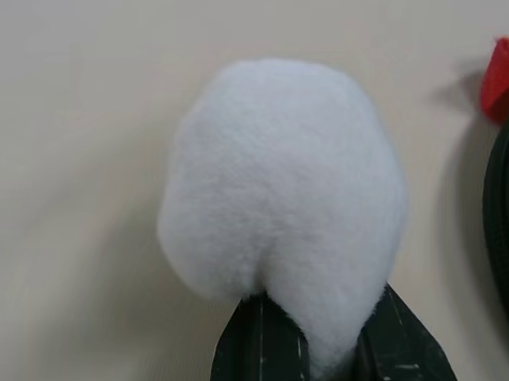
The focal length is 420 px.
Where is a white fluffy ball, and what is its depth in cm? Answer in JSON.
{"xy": [282, 187], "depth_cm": 6.6}
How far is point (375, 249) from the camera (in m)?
0.068
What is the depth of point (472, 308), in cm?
11.8
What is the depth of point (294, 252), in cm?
6.6
